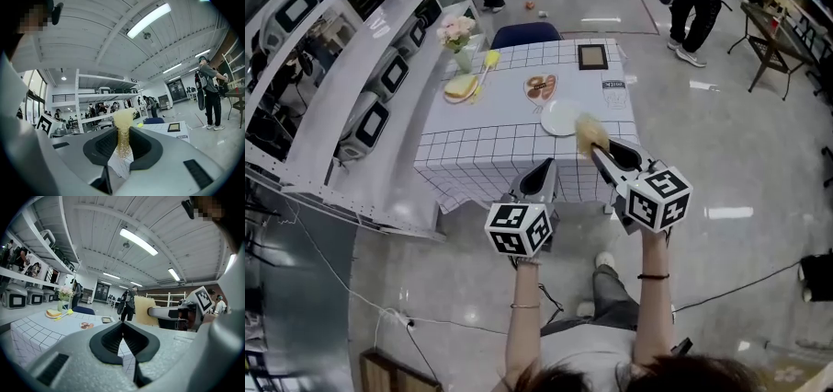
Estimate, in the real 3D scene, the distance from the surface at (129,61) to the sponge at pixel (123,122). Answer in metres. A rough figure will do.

~2.8 m

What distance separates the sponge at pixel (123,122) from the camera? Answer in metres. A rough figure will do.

~0.1 m

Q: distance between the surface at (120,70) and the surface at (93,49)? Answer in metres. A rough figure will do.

~1.5 m

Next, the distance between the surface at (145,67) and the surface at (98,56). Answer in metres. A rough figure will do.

~2.5 m

